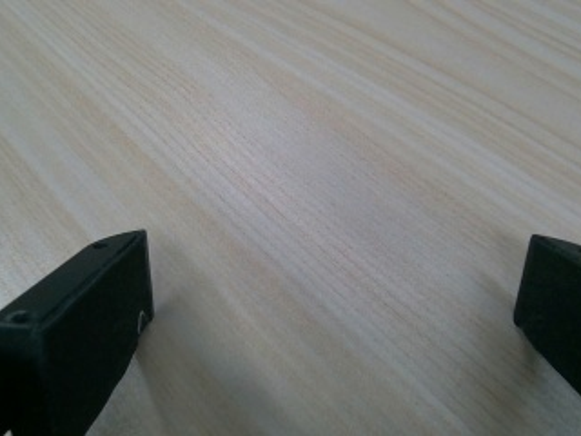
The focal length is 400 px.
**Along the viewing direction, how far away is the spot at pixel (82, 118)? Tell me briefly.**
Depth: 12.9 cm.

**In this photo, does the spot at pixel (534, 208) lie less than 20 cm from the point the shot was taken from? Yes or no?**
Yes

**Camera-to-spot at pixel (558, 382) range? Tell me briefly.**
Approximately 9.1 cm.

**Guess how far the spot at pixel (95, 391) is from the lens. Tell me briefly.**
Looks like 6.7 cm.

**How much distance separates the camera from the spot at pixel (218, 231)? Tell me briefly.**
Maybe 10.9 cm.

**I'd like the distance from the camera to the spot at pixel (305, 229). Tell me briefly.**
10.9 cm from the camera.

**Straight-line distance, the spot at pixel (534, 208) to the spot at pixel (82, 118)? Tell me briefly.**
roughly 14.2 cm

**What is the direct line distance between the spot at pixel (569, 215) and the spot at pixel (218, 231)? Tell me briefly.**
approx 9.9 cm

